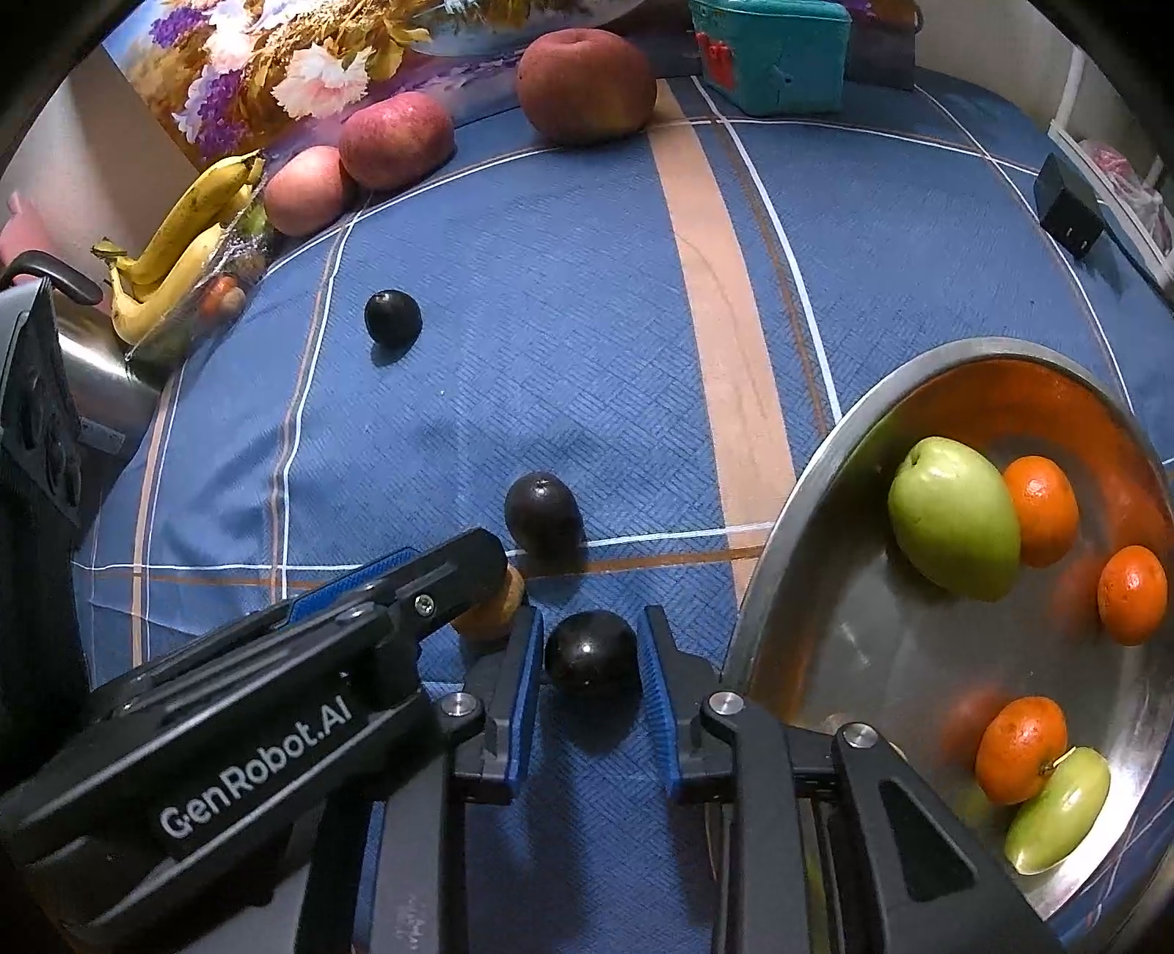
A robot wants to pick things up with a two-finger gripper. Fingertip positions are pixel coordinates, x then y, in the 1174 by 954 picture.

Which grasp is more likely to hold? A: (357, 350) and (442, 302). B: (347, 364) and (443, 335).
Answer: A

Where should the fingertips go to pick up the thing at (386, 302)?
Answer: [[354, 338], [448, 309]]

